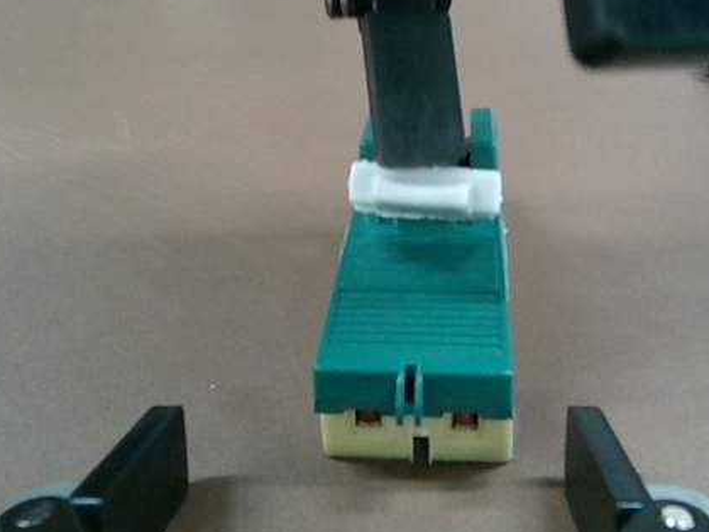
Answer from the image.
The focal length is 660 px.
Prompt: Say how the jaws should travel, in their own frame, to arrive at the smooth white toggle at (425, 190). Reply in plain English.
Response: Shift 13 mm to the right, 63 mm up and 15 mm forward.

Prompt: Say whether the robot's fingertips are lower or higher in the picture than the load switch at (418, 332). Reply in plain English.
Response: In the picture, the robot's fingertips appear lower than the load switch at (418, 332).

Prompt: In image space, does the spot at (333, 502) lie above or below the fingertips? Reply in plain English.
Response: In the camera image, the spot at (333, 502) is below the fingertips.

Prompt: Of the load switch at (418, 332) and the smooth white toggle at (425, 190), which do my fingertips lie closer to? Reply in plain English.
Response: The load switch sits closer.

